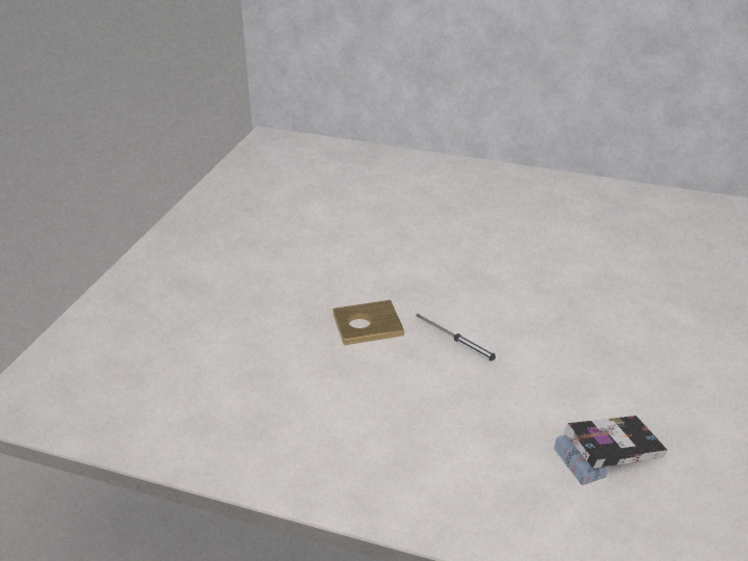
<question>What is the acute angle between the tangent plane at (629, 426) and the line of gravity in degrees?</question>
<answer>76 degrees.</answer>
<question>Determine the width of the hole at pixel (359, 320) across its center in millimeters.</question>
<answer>35 mm.</answer>
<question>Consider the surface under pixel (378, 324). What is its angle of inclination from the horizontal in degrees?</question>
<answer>0 degrees.</answer>
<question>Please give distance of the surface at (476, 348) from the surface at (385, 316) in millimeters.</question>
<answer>144 mm.</answer>
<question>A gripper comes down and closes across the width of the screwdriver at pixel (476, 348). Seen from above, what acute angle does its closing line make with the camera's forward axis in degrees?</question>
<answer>42 degrees.</answer>
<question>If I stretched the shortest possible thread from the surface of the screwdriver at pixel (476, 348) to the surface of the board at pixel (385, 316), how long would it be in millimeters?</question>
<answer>28 mm.</answer>
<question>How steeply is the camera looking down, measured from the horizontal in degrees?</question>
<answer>36 degrees.</answer>
